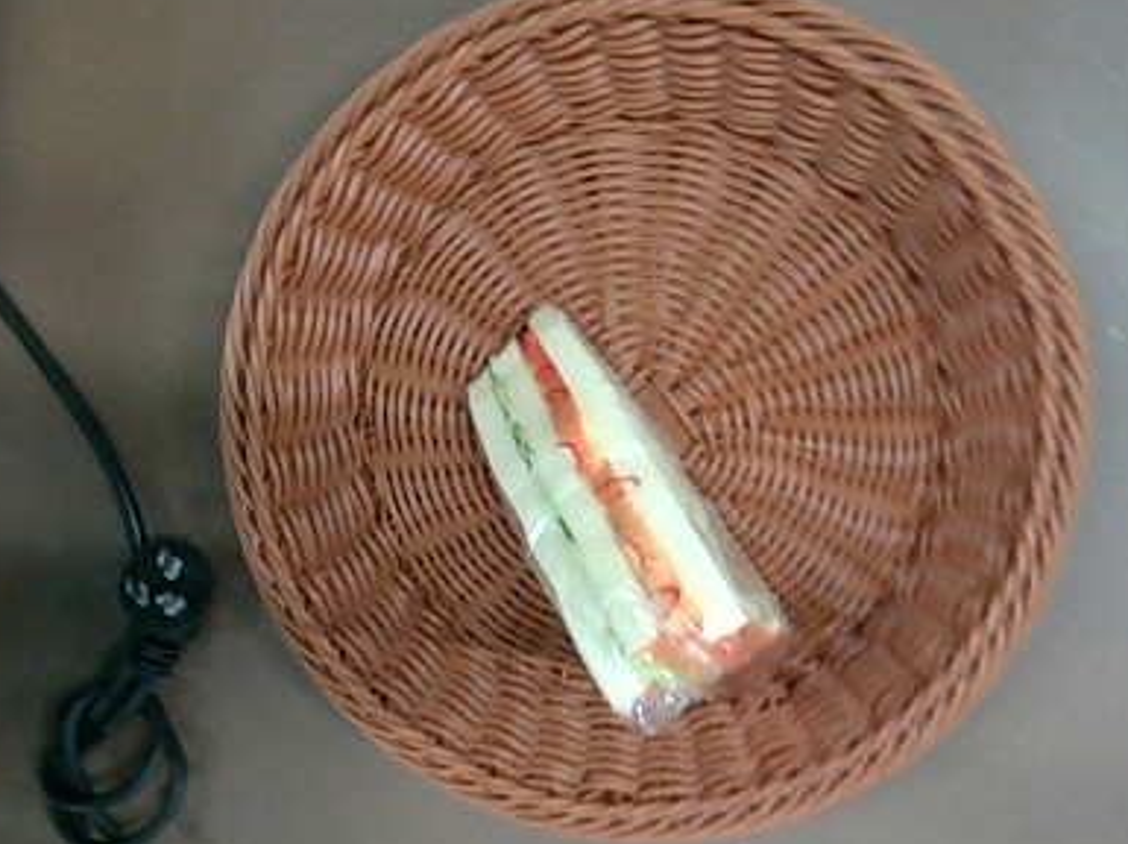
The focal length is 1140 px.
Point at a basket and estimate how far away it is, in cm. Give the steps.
Location: (795, 241)
Endpoints: (224, 407), (1085, 407)
Apparent span = 1085 - 224 = 861 px
Actual span ~ 28.9 cm
Distance = focal length * actual span / apparent span = 1140 * 28.9 / 861 = 38.3 cm
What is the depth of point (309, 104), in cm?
41.8
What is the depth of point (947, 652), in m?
0.397
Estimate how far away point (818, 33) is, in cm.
34.9
